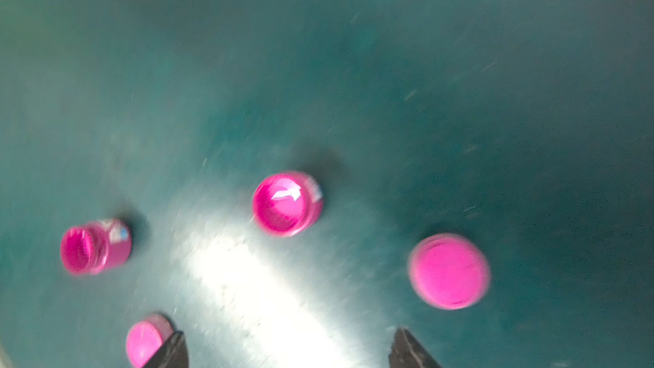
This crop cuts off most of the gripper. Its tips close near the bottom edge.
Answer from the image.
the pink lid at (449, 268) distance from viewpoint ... 6.0 in
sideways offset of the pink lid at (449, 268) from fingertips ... 3.3 in to the right
